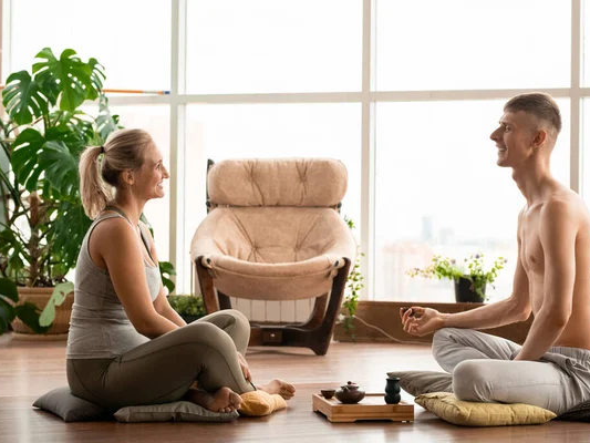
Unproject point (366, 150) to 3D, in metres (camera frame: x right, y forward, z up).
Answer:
(0.48, 6.15, 0.48)

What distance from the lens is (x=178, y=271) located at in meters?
6.40

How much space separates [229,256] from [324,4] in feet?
6.78

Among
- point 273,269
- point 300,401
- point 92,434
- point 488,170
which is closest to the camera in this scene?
point 92,434

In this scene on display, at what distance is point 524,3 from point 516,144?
326 cm

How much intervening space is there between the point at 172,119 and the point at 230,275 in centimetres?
191

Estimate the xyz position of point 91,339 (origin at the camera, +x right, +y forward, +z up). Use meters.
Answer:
(-0.64, 2.89, -0.37)

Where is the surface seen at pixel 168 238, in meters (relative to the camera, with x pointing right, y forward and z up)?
(-0.87, 6.39, -0.12)

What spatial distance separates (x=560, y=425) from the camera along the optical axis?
2859 millimetres

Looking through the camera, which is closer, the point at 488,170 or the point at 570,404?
the point at 570,404

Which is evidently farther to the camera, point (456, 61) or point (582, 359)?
point (456, 61)

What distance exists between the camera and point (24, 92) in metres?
5.25

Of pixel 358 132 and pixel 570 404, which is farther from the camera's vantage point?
pixel 358 132

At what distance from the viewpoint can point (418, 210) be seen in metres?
6.15

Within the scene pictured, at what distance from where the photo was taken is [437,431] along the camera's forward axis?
2.79m

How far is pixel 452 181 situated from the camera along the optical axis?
20.1 ft

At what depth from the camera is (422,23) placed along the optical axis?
20.1 feet

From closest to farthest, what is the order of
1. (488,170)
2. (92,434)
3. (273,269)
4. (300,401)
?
(92,434), (300,401), (273,269), (488,170)

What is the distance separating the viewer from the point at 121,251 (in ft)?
9.18

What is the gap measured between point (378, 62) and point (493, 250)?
147 cm

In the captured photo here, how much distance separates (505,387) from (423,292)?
3216mm

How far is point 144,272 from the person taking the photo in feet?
9.29

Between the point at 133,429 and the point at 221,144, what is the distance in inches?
150
